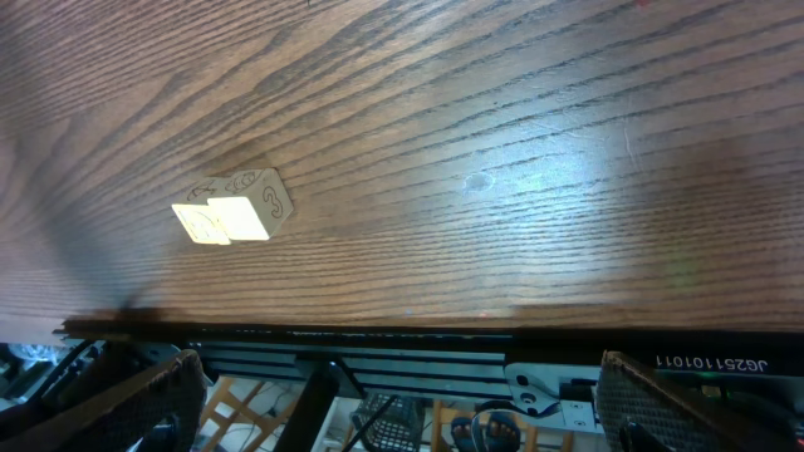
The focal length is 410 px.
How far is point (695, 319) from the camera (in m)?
0.21
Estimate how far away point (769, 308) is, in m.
0.19
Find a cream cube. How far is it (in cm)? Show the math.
Position in the image: (253, 207)
Edges: (220, 224), (283, 187)
Size in the image = √((283 - 220)² + (224 - 187)²) = 73 px
Actual size ≈ 4.1 cm
Depth = focal length × actual size / size in the image = 410 × 4.1 / 73 = 23.0 cm
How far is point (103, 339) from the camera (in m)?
0.44
